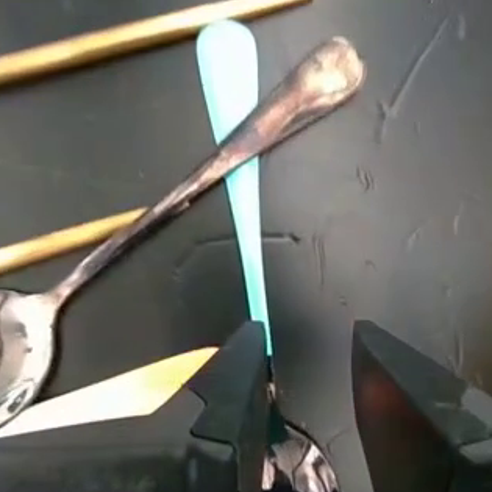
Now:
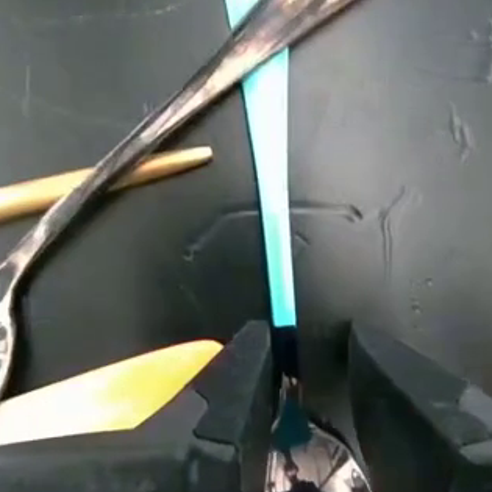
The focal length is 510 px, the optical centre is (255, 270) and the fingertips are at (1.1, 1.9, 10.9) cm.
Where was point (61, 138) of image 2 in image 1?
[87, 196]
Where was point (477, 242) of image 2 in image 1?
[385, 254]
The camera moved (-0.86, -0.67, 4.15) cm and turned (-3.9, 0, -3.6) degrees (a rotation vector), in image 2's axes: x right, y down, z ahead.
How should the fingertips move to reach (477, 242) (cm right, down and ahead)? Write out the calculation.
Match in image 1: (385, 254)
Lens distortion: small
Corrected for the turn = (385, 254) rotated by (3.9, 0, 3.6) degrees = (387, 227)
Shift in x = 387 - 477 = -90 px
Pixels from centre = 387 - 255 = 132 px
Depth = (focal length * move right - pixels from centre * move ahead) / shift = (510 * (-0.86) - 132 * 4.15) / (-90) = (-438.6 - 547.8) / (-90) = -986.4 / (-90) = 11.0 cm
Right of the camera = (x - centre x) * depth / focal length = (477 - 255) * 11.0 / 510 = 4.8 cm
Down from the camera = (y - centre y) * depth / focal length = (242 - 270) * 11.0 / 510 = -0.6 cm
From the fingertips = (right, down, depth) - fingertips = (4.8, -0.6, 11.0) - (1.1, 1.9, 10.9) = (3.7, -2.5, 0.1) cm
Is that point where the fingertips would close? no
